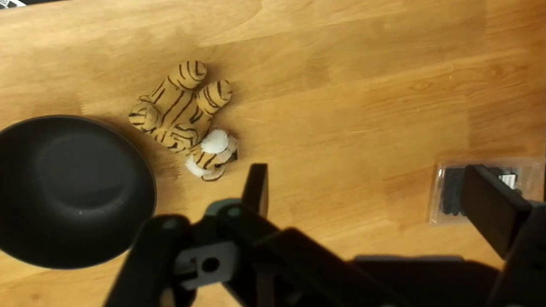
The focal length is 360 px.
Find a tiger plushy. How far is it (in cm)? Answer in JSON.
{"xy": [173, 112], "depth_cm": 37.5}
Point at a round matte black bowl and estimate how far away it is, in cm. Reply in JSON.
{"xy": [68, 197], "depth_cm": 42.8}
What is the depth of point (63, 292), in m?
0.465
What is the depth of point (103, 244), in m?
0.415
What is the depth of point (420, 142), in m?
0.526
